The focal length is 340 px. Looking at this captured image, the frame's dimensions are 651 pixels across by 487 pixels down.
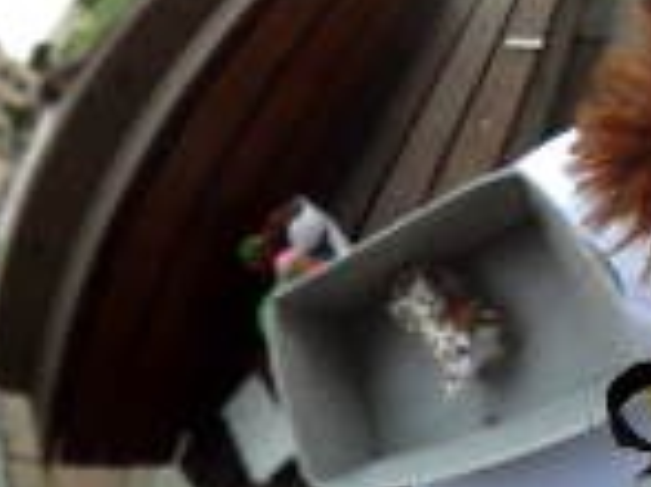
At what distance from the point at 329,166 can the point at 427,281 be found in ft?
2.456

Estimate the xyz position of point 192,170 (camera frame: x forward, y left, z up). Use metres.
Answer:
(0.933, 0.381, 0.197)

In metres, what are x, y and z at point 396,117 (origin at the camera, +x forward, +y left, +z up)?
(1.017, -0.223, 0.396)

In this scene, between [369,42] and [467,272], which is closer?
[467,272]

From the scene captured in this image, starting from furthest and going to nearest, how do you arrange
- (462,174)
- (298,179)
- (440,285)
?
1. (298,179)
2. (462,174)
3. (440,285)

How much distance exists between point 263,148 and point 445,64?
0.662 m

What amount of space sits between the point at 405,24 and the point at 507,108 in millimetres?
649

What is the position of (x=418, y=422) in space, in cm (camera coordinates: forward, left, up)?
(44.4, -12.0, -25.0)

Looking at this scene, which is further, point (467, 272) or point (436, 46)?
point (436, 46)

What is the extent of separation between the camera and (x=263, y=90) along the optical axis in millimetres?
973

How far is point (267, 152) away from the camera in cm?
104.6

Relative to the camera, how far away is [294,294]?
469 millimetres

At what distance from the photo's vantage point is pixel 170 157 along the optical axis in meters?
0.888

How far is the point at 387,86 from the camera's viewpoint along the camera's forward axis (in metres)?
1.088

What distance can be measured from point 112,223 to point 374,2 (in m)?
1.180

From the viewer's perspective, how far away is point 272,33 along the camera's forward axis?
923mm

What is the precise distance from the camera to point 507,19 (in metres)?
0.914

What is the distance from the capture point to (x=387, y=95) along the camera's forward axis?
107.3cm

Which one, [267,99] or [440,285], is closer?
[440,285]

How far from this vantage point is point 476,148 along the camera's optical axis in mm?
834

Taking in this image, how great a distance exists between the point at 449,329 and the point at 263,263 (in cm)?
65.6

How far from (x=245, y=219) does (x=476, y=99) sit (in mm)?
791

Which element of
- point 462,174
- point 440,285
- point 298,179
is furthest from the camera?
point 298,179
